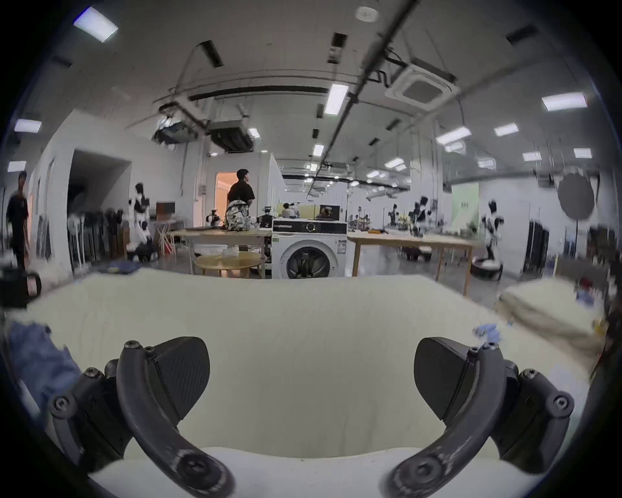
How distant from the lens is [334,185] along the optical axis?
26.120 ft

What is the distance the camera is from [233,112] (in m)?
5.523

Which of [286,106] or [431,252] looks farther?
[286,106]

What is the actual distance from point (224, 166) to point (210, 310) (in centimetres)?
667.0

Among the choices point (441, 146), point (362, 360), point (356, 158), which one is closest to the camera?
point (362, 360)

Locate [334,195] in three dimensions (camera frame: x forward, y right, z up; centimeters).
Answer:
(801.5, 104.8, 242.9)

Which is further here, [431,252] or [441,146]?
[441,146]

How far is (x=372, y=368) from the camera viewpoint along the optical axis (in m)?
0.335

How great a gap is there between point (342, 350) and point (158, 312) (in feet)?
1.993

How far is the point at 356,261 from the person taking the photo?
154.0cm

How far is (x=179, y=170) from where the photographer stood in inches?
190.01

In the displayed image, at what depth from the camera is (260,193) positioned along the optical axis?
6.036 metres

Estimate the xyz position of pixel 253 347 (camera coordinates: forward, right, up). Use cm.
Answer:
(40.0, -14.3, -24.4)

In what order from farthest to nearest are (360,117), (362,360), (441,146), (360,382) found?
(360,117)
(441,146)
(362,360)
(360,382)

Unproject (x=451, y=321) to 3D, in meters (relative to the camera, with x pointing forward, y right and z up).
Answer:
(0.466, 0.470, -0.241)

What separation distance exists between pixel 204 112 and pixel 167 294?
651.4 cm

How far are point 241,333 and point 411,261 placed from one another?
4.435 m

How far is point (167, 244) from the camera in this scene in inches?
137.02

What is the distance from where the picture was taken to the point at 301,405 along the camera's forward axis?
0.249m

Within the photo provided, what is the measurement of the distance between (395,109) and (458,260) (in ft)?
18.804

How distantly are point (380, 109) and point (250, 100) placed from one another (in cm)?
482.1

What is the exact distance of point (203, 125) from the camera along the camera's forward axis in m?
4.267
